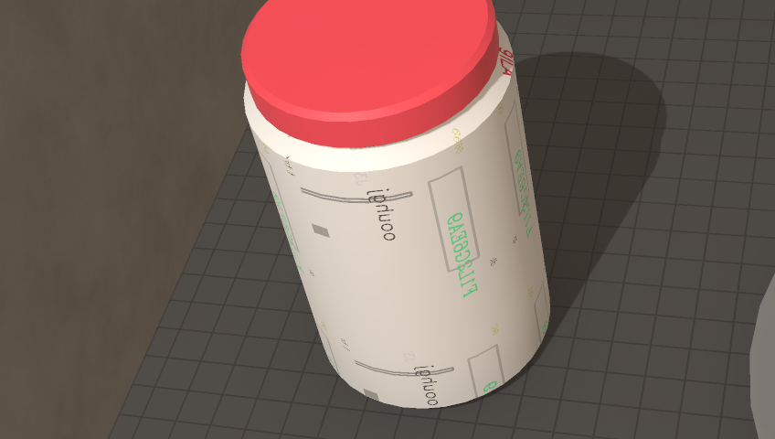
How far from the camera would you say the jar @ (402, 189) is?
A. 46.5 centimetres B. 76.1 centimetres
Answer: A
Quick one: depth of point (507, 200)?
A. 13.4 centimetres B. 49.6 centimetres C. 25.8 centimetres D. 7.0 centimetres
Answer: B
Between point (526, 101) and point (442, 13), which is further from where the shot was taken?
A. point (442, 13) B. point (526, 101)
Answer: B
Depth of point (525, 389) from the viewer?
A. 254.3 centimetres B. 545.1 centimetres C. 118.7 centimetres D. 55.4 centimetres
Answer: D
